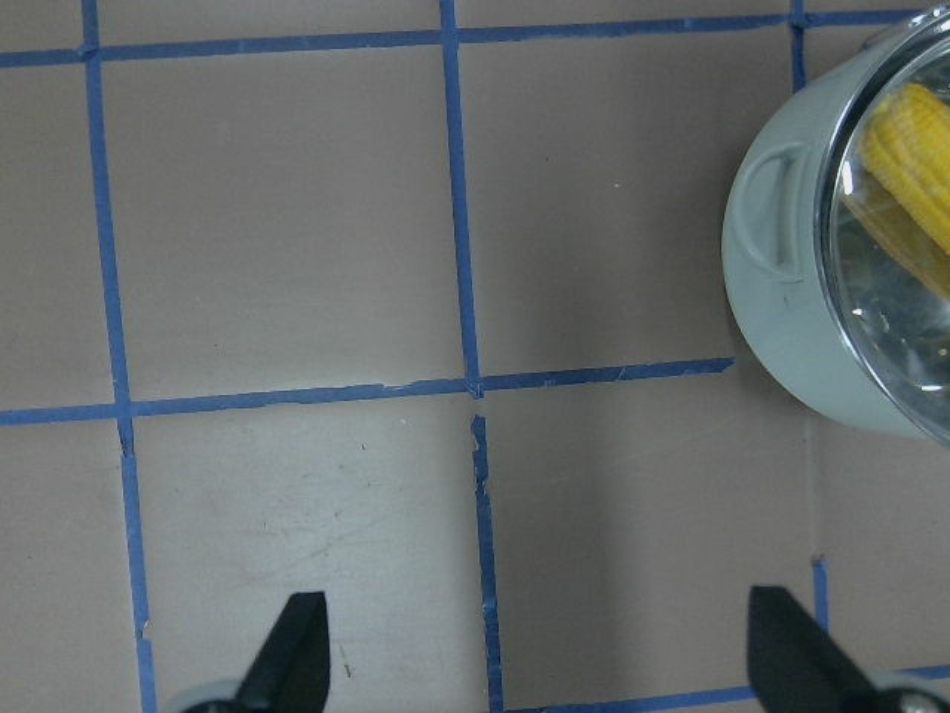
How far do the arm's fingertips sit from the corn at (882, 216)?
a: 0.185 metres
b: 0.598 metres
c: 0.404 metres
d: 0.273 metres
c
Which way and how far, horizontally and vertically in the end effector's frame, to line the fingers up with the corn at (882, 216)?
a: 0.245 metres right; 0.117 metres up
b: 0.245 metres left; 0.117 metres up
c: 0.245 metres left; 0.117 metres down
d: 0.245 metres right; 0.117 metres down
a
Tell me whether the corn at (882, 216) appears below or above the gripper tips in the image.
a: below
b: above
b
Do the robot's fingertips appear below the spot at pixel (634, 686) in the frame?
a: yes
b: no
b
